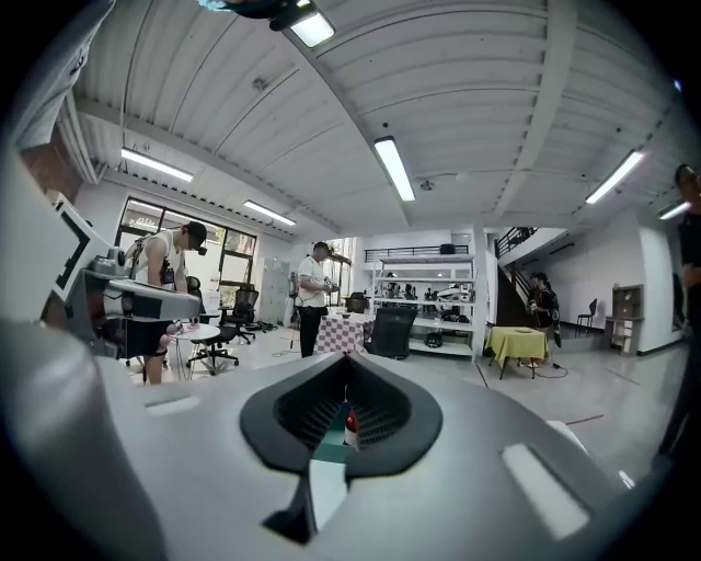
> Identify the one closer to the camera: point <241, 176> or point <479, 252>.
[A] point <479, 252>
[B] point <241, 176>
[B] point <241, 176>
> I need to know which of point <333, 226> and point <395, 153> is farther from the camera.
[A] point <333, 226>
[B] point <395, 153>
[A] point <333, 226>
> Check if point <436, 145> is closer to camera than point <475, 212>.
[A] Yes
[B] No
[A] Yes
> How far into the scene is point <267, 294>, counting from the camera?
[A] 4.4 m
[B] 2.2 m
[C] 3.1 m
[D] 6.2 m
[A] 4.4 m
